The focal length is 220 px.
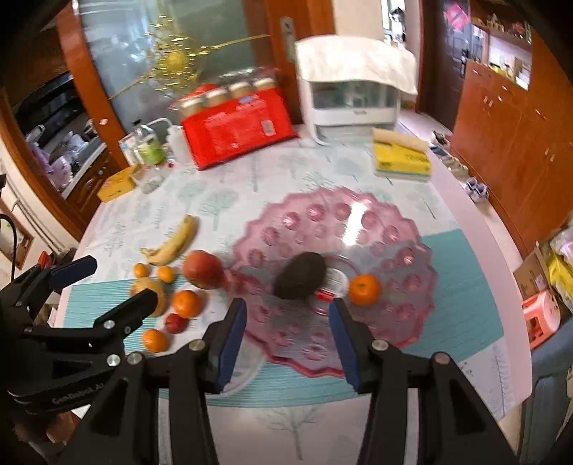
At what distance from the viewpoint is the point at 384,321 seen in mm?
249

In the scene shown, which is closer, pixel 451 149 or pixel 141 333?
pixel 141 333

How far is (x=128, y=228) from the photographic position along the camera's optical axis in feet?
1.582

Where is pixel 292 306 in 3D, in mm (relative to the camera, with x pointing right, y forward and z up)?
(7, 302, -86)

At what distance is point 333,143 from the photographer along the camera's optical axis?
0.540m

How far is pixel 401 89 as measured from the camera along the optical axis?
37.2cm

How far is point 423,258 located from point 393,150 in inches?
10.85

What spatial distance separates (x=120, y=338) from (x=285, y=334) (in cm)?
19.6

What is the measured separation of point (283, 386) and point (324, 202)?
28.5cm

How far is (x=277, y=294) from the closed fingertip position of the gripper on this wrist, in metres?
0.161

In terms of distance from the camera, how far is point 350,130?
20.00 inches

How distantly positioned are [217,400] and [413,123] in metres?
3.038

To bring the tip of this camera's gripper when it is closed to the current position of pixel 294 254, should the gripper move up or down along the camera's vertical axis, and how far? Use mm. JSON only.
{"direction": "up", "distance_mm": 24}

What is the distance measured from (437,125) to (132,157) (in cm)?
317.4

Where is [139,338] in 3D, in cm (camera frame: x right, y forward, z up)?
(-26.8, 30.5, -16.9)

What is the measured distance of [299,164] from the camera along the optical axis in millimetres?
510

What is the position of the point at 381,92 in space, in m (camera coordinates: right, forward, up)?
(0.238, 0.416, 0.389)

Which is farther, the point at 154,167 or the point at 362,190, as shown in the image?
the point at 154,167

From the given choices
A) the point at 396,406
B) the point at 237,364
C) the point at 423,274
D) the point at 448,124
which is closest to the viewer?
the point at 396,406

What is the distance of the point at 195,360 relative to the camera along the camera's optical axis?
67mm

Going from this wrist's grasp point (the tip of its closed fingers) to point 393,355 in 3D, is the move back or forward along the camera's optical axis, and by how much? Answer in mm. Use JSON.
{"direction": "back", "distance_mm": 59}

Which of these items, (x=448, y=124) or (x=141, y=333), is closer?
(x=141, y=333)

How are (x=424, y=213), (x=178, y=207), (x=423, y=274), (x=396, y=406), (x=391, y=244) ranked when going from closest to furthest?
(x=396, y=406), (x=423, y=274), (x=391, y=244), (x=424, y=213), (x=178, y=207)

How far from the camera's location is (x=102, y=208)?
58.2 cm

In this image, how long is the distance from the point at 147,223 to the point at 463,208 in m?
0.762

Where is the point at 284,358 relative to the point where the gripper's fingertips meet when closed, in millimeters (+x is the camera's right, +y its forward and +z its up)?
(-4, 82, -83)

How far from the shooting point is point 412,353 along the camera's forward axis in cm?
24.3
